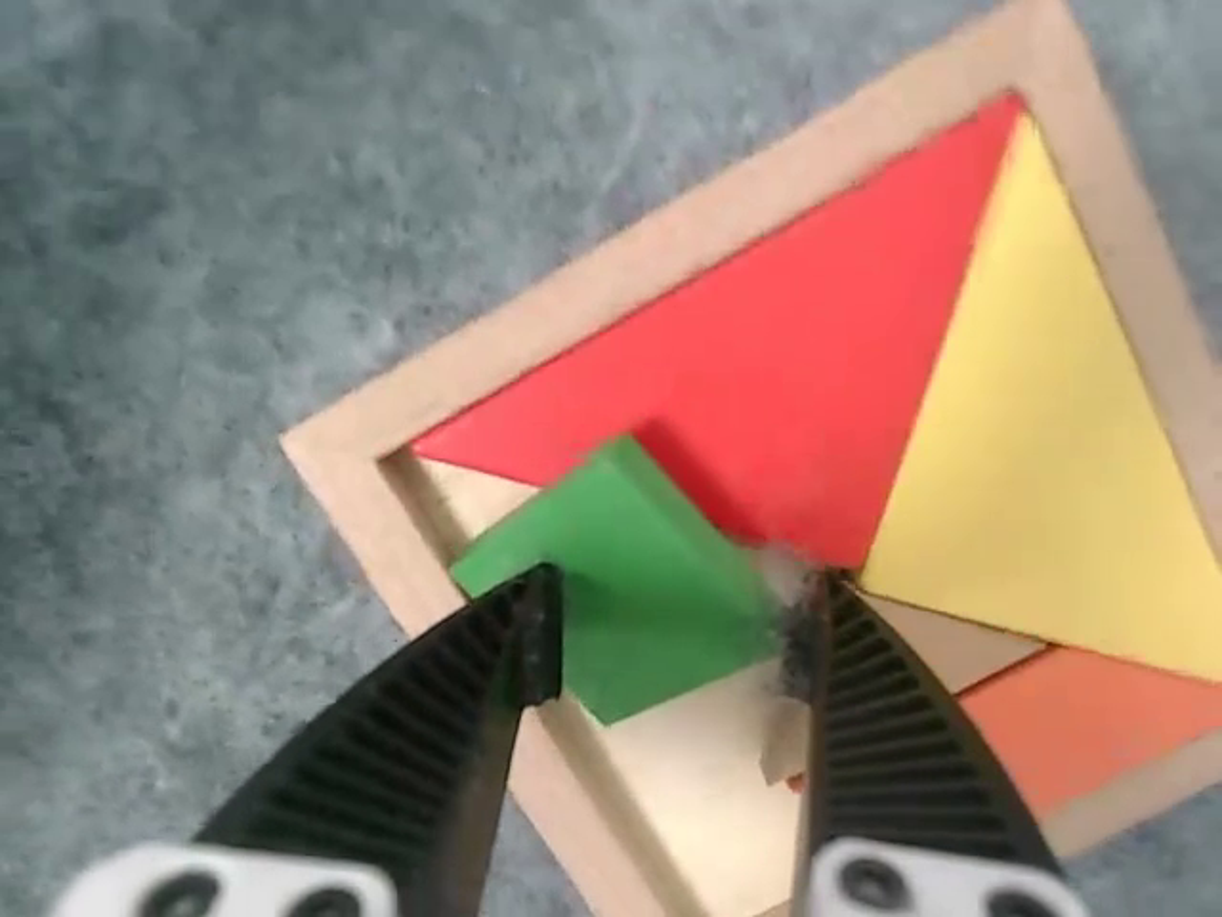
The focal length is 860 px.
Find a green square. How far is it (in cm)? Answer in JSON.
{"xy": [631, 595], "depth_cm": 12.6}
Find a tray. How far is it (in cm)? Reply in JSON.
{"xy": [365, 480], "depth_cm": 12.6}
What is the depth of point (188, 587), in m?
0.137
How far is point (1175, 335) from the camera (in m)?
0.126
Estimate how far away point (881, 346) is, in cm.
12.4
